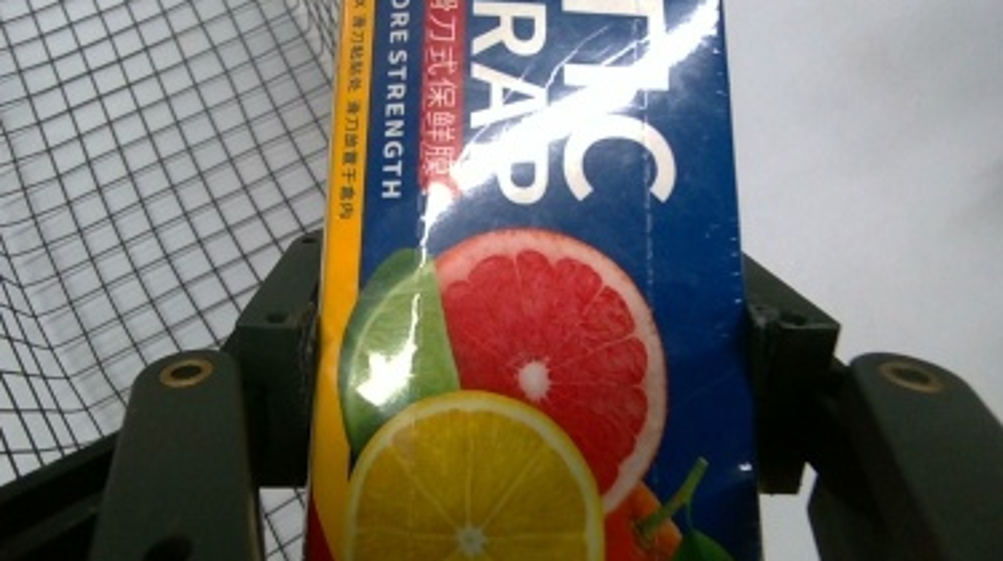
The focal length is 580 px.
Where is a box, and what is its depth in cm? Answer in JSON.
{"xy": [536, 423], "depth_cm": 7.4}
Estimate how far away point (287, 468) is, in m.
0.078
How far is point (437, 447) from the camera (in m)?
0.073
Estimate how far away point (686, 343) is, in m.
0.077
